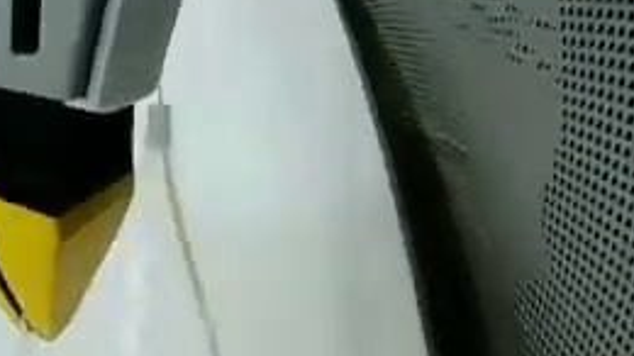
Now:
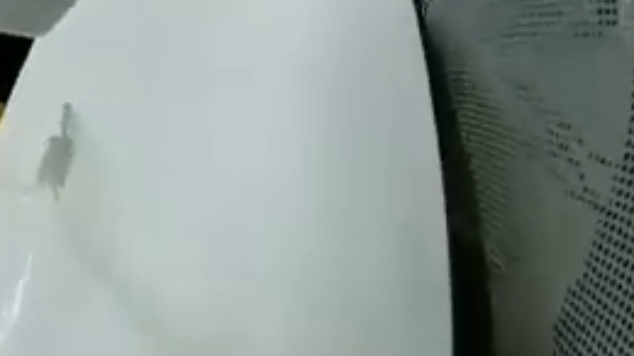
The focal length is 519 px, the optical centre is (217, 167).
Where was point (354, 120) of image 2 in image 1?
[267, 48]
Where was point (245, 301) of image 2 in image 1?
[198, 256]
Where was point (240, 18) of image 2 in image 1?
out of view
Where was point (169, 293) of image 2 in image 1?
[127, 267]
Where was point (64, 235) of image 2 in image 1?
hidden
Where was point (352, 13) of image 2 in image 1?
out of view
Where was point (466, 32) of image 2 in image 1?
out of view
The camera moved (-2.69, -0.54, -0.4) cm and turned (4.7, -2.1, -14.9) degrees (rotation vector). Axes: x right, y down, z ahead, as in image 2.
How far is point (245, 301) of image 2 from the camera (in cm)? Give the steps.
Match in image 1: (198, 256)
Lens distortion: small
Without the rotation = (198, 256) rotated by (-4.7, 2.1, 14.9) degrees = (189, 294)
Parallax in x = 189 - 245 = -56 px
Pixels from centre = 189 - 217 = -28 px
Depth = (focal length * move right - pixels from centre * move ahead) / parallax = (519 * (-2.69) - (-28) * (-0.4)) / (-56) = (-1396.11 - 11.2) / (-56) = -1407.31 / (-56) = 25.1 cm
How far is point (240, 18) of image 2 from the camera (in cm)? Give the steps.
Match in image 1: out of view, so can't triangulate
Depth ≈ 38.9 cm
